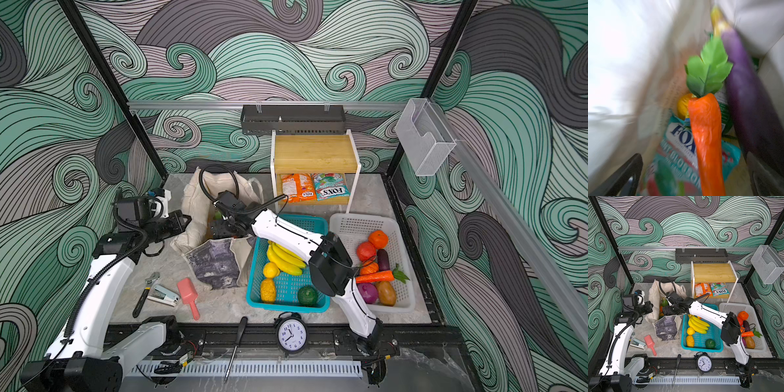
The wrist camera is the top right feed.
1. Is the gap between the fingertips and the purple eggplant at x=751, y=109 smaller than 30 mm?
No.
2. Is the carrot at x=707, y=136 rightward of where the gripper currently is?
Yes.
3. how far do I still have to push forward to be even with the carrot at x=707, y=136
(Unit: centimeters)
About 2.6 cm.
